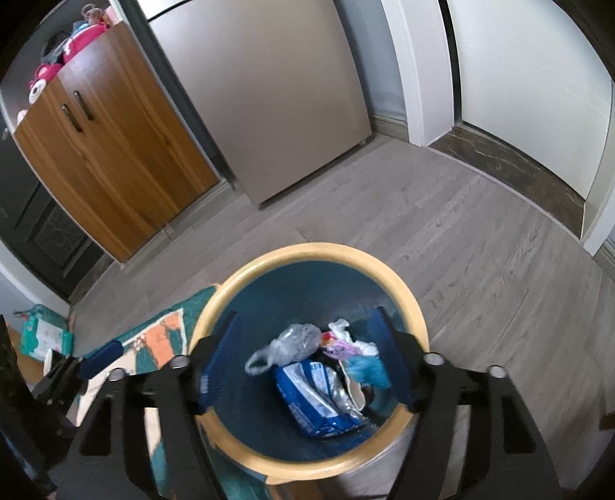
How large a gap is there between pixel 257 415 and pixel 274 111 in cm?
74.5

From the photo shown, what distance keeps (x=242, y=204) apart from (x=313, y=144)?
0.356 metres

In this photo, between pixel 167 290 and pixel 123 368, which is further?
pixel 167 290

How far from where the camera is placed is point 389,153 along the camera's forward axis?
0.805 meters

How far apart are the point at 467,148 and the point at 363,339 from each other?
32.59 inches

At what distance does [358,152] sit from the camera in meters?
0.865

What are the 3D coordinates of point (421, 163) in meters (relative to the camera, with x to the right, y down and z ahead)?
(0.396, -0.318, 0.720)

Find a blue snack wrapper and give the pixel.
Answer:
(311,400)

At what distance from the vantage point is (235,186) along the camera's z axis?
98.5 cm

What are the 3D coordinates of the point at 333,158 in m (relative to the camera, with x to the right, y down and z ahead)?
(0.095, -0.361, 0.837)

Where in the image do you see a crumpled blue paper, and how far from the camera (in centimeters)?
(367, 369), 31.6 centimeters

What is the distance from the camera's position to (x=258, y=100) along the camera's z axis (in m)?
0.577

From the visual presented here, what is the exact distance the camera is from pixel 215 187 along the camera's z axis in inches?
36.09

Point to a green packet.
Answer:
[42,339]

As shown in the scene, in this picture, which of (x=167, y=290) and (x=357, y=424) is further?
(x=167, y=290)

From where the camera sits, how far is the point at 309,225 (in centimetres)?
70.1

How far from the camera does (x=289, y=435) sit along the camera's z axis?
0.823 ft

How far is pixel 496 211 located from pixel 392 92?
0.568 m

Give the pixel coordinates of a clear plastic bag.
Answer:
(292,344)

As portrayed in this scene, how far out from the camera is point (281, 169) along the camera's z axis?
0.757 m

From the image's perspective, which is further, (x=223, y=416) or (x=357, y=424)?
(x=357, y=424)
